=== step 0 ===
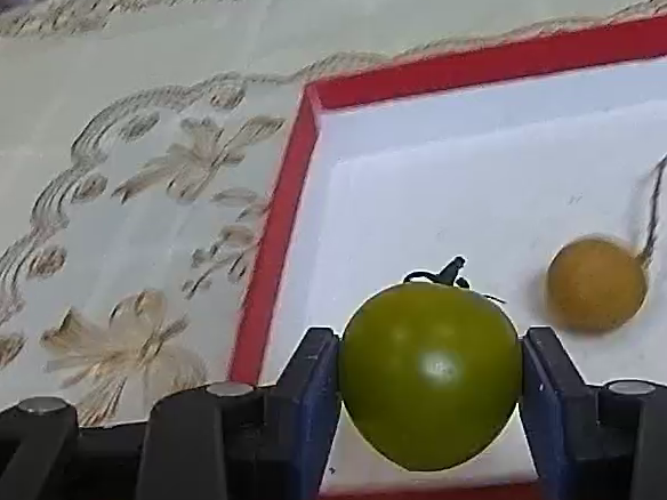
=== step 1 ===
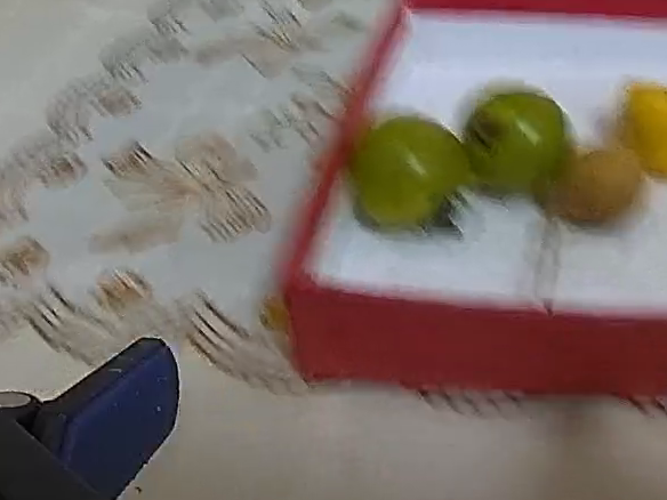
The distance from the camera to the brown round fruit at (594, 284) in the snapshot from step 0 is 22 centimetres.
